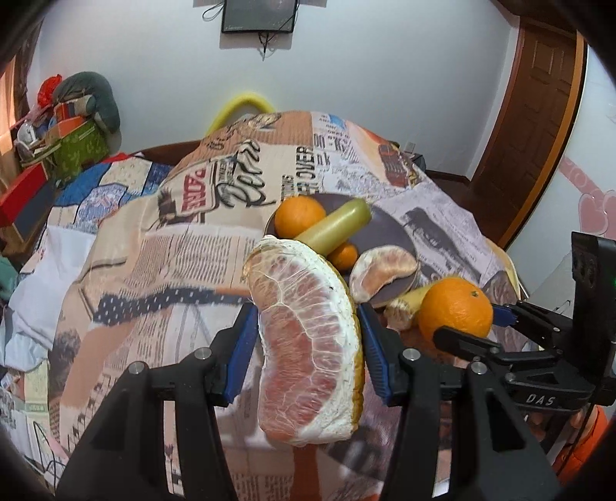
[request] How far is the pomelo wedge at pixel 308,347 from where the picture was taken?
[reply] ~99 mm
